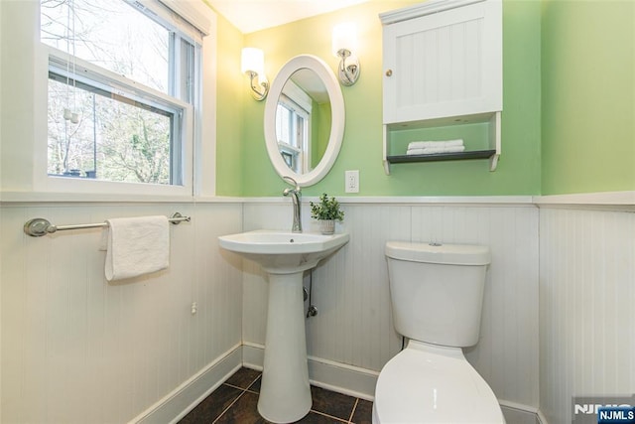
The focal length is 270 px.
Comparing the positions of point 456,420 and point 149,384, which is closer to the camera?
point 456,420

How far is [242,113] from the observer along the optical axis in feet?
5.73

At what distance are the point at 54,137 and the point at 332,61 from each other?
1276 mm

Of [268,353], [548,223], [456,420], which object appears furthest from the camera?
[268,353]

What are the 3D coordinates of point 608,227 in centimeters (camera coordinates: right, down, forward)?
(79, 4, 73)

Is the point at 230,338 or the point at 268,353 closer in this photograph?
the point at 268,353

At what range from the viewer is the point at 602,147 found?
766mm

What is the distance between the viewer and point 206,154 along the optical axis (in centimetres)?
148

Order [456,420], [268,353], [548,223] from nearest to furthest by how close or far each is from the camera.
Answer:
1. [456,420]
2. [548,223]
3. [268,353]

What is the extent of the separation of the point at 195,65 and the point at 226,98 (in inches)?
9.2

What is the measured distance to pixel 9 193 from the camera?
2.44 feet

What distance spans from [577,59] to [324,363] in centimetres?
170

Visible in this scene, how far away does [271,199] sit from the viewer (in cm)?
164

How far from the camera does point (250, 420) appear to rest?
4.15 ft

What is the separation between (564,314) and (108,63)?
6.35 ft

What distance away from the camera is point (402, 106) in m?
1.27

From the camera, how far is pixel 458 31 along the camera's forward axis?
118cm

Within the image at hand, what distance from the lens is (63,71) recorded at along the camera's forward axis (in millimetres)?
914

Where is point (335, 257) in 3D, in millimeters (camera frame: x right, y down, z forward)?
(102, 253, 1496)

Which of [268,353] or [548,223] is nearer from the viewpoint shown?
[548,223]

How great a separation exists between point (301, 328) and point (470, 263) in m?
0.82

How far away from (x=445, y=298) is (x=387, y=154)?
70cm

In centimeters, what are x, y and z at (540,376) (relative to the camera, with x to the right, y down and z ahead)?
(96, 71, 117)
